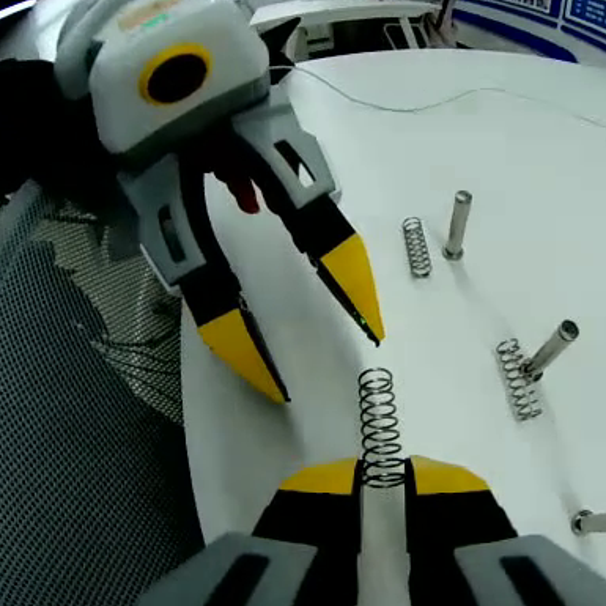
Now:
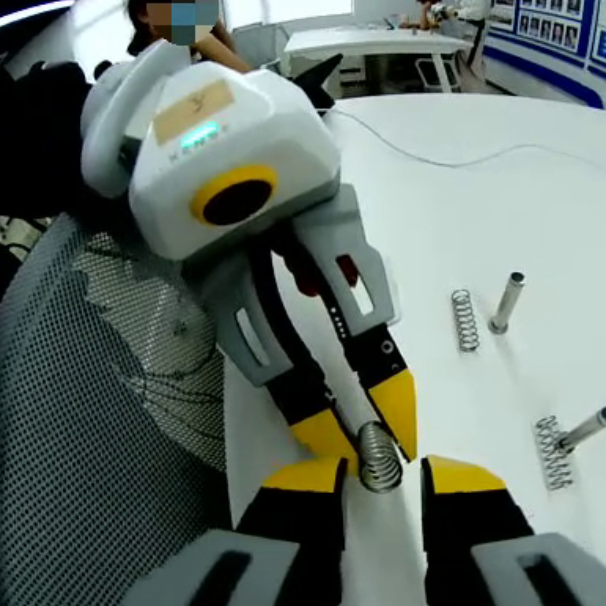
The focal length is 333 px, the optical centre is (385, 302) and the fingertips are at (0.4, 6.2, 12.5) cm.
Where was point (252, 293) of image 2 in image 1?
[178, 197]
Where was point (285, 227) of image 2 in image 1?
[222, 125]
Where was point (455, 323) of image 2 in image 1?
[406, 250]
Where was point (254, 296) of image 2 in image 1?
[179, 199]
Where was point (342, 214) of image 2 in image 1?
[276, 108]
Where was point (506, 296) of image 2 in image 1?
[455, 218]
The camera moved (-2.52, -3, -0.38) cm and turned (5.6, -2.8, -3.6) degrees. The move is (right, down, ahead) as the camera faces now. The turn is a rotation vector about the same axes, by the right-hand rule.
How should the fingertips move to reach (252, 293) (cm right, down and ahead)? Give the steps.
Match in image 1: (178, 197)
Lens distortion: too large to triangulate
Depth ≈ 13.2 cm
Right of the camera ≈ -5.6 cm
Down from the camera ≈ -0.4 cm
From the fingertips = (right, down, depth) - fingertips = (-5.6, -0.4, 13.2) - (0.4, 6.2, 12.5) = (-6.0, -6.6, 0.7) cm
Between the fingers? no
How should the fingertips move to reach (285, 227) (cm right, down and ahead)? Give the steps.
Match in image 1: (222, 125)
Lens distortion: too large to triangulate
Depth ≈ 13.7 cm
Right of the camera ≈ -4.3 cm
Down from the camera ≈ -3.3 cm
From the fingertips = (right, down, depth) - fingertips = (-4.3, -3.3, 13.7) - (0.4, 6.2, 12.5) = (-4.7, -9.5, 1.2) cm
Between the fingers? no
